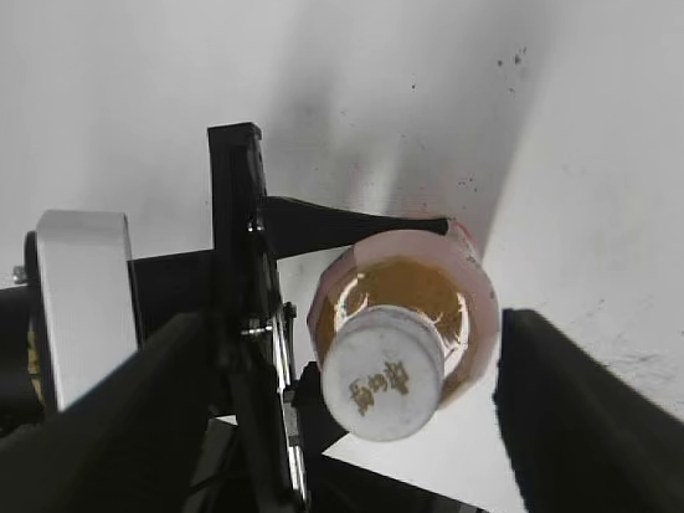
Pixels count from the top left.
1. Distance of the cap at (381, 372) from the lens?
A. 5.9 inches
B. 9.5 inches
A
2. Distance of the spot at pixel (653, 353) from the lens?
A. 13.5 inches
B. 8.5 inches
A
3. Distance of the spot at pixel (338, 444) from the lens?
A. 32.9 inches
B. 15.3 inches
B
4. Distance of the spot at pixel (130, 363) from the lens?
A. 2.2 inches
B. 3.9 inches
B
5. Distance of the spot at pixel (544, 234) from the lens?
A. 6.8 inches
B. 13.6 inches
B
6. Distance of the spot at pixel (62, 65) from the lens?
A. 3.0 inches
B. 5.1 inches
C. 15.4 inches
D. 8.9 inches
C
